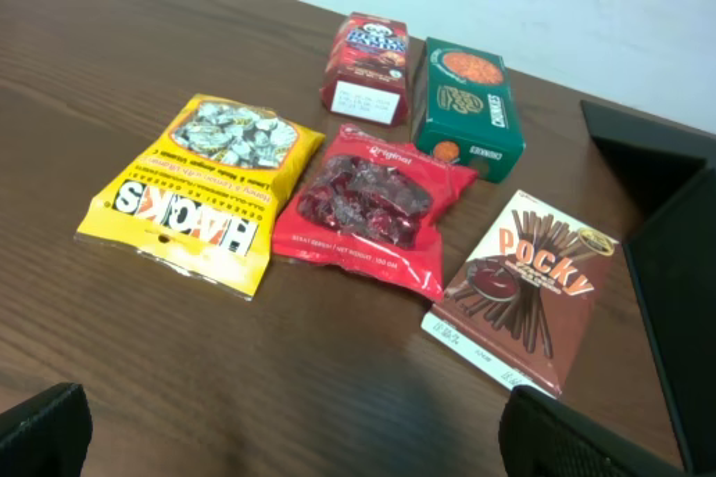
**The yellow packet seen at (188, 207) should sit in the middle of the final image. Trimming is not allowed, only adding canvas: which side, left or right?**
left

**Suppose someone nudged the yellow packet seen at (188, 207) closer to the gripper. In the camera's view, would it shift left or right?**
right

